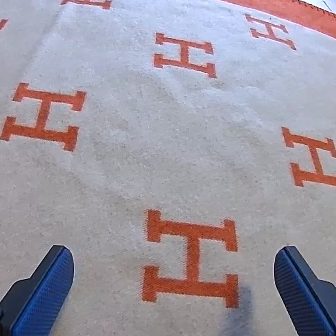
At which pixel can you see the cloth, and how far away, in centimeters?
[123, 143], 16.6 centimeters

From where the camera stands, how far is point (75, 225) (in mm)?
138

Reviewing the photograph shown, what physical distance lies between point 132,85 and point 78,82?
0.035 metres

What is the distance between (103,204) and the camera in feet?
0.478

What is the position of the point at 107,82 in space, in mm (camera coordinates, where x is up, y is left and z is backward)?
(55, 39, -187)

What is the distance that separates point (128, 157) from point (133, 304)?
0.250ft

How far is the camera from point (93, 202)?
145mm

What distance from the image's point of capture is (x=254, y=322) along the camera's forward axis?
12.8 centimetres

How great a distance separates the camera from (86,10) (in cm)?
22.9

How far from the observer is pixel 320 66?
0.823 feet

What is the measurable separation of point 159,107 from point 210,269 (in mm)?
99

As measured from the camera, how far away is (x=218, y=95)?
0.654 feet

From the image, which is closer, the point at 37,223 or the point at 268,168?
the point at 37,223

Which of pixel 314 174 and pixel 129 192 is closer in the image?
pixel 129 192

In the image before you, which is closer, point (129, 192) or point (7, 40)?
point (129, 192)

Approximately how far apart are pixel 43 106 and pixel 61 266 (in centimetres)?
10.3

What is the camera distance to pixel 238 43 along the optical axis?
0.239 meters

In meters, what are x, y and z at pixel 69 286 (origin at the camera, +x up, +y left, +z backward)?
(-0.050, 0.041, -0.116)
